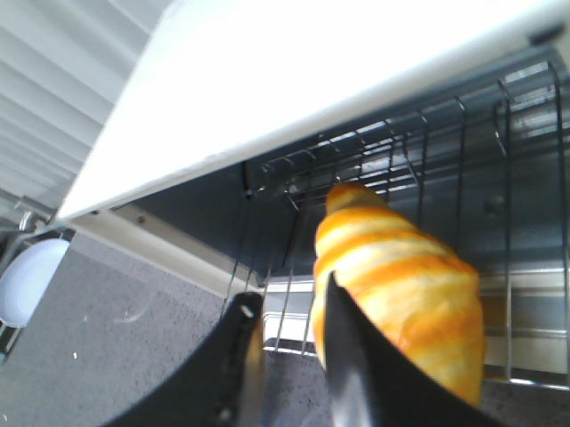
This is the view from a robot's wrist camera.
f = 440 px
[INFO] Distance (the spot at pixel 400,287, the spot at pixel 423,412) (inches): 5
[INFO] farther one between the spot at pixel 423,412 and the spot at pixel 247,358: spot at pixel 247,358
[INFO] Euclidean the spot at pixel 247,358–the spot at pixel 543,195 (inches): 9
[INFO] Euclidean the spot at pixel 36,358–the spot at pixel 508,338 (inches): 30
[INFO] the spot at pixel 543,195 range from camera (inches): 10
